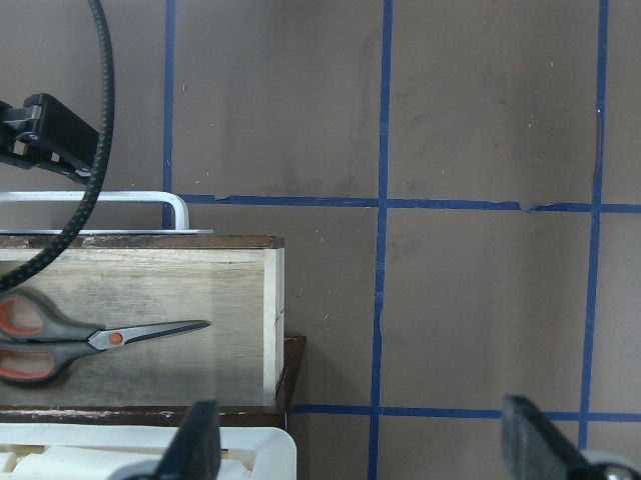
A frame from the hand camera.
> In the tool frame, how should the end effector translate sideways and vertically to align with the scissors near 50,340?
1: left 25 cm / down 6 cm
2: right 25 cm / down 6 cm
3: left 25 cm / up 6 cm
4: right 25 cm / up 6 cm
1
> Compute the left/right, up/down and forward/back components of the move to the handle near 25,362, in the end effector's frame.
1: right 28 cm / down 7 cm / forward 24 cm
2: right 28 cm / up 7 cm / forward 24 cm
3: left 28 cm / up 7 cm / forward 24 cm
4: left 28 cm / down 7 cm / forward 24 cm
4
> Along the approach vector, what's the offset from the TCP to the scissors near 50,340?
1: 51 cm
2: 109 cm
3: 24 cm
3
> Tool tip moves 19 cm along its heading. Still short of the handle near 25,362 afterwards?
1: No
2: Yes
2
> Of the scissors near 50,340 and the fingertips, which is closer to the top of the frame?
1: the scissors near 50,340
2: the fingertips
1
